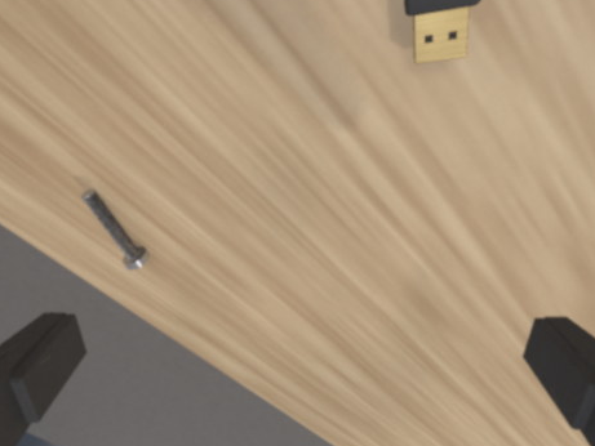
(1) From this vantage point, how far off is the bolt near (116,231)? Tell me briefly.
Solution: Roughly 160 millimetres.
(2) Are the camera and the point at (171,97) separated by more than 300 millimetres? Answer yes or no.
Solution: No.
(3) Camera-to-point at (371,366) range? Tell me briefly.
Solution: Close to 209 millimetres.
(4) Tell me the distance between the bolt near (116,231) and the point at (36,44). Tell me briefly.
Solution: Somewhere around 76 millimetres.
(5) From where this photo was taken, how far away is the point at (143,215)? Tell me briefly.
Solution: 161 millimetres from the camera.
